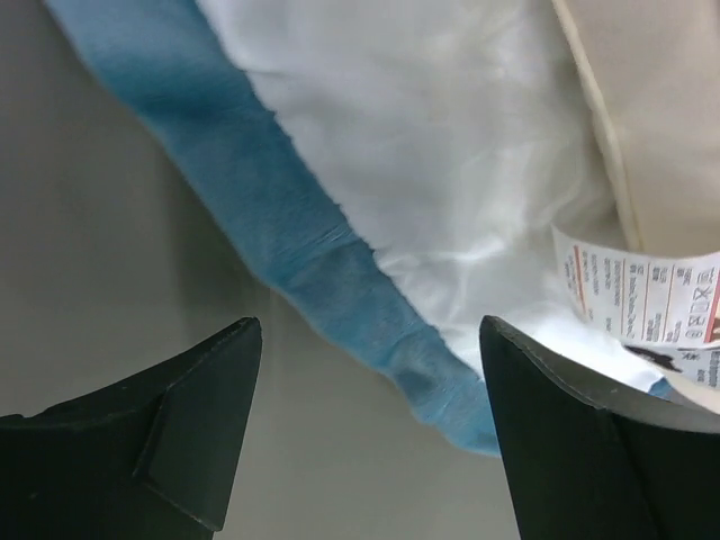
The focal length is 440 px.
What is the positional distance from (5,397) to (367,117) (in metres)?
0.139

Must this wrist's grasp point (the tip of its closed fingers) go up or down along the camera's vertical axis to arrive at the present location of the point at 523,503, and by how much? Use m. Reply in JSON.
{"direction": "down", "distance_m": 0.038}

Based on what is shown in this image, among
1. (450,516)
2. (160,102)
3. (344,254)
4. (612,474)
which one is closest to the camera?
(612,474)

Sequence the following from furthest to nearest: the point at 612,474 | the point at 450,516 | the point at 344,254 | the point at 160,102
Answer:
the point at 450,516
the point at 344,254
the point at 160,102
the point at 612,474

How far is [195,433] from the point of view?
0.095 m

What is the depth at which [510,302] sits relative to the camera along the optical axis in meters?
0.191

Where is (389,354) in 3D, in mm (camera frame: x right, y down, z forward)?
(10, 34, 177)

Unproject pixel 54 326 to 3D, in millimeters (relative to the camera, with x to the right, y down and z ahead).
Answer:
(-92, 17, 129)

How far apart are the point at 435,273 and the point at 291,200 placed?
64 mm

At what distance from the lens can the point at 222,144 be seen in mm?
125

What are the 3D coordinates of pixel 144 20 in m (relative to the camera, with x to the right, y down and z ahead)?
(-0.054, -0.061, 0.106)

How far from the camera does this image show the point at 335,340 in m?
0.170

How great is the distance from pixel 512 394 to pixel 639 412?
0.149 feet

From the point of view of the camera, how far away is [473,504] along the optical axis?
10.05 inches

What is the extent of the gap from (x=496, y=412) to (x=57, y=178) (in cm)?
13.9

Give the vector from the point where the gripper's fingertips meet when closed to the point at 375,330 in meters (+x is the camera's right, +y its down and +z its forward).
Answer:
(0.003, 0.004, 0.022)

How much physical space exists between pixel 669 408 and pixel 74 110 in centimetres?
14.8

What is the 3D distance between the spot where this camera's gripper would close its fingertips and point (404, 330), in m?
0.029

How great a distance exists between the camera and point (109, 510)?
6.8cm

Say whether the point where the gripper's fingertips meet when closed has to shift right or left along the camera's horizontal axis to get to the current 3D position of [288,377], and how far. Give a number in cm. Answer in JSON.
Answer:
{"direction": "left", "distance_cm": 3.1}

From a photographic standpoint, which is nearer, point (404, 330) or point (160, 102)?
point (160, 102)

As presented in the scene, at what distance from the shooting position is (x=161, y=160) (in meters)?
0.124

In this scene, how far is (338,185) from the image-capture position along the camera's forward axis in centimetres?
14.3

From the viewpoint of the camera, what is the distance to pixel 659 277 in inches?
5.49

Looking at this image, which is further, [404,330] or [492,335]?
[404,330]

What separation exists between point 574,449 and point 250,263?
105mm

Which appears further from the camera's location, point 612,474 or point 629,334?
point 629,334
